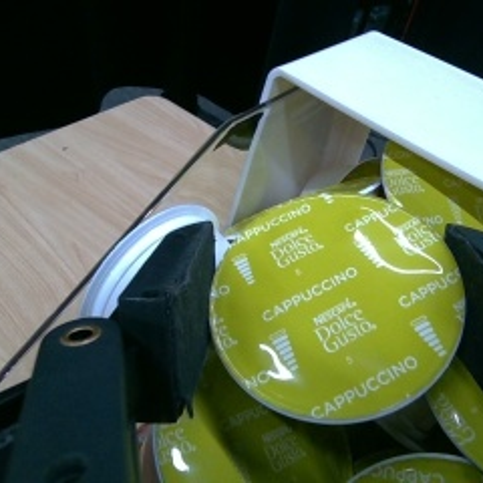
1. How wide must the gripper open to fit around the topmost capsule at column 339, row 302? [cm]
5.0cm
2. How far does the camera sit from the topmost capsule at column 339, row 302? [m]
0.086m
